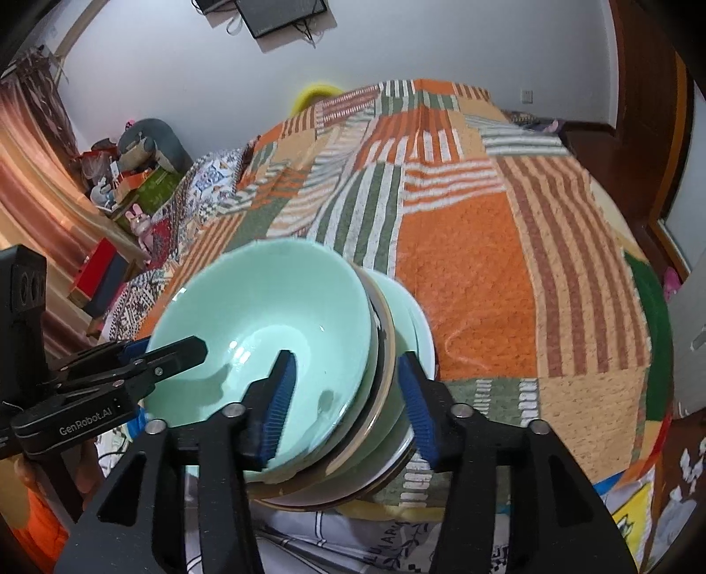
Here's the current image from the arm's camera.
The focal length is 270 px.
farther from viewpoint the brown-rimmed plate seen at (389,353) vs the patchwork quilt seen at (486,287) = the patchwork quilt
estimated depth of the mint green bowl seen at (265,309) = 18.3 cm
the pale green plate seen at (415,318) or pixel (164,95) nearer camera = the pale green plate seen at (415,318)
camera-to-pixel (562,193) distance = 20.5 cm
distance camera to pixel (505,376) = 14.7 cm
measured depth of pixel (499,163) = 26.7 cm
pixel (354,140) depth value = 47.0 cm
